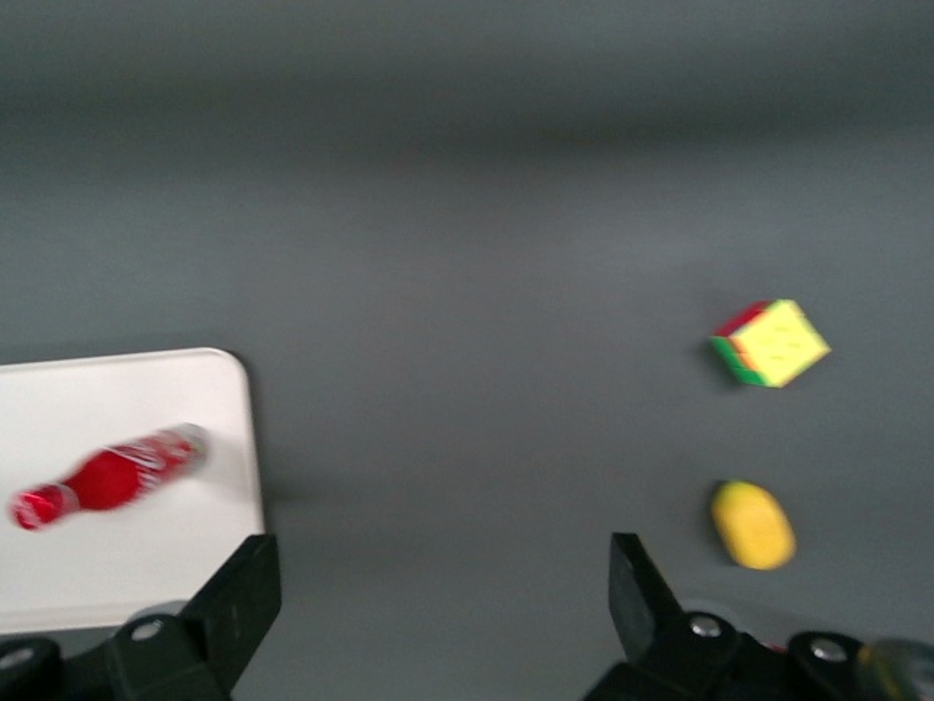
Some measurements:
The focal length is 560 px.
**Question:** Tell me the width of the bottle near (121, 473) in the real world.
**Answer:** That'd be about 45 mm.

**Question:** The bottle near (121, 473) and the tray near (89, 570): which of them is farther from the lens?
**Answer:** The tray is further away.

